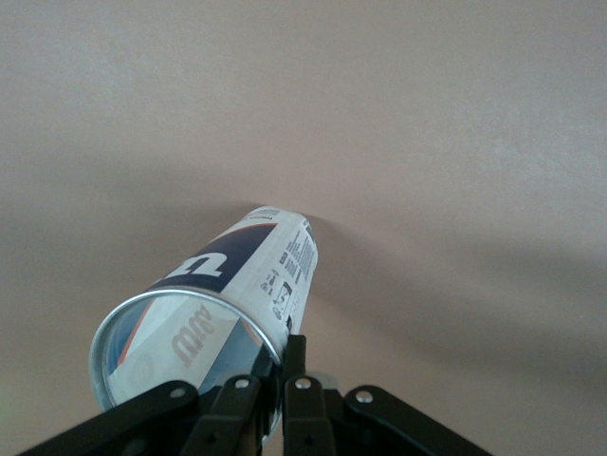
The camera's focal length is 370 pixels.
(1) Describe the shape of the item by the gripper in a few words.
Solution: A hollow cylinder
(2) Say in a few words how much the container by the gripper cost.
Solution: Can't tell from the photo
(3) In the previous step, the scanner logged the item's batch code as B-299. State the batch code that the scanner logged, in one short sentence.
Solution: The scanner logged batch code B-299.
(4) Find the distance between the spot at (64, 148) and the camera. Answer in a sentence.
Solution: The photo places the spot at (64, 148) at a depth of 35.3 cm.
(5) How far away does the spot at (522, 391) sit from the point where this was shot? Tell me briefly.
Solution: The spot at (522, 391) is at a depth of 36.7 cm.
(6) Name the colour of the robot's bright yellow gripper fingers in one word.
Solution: Black
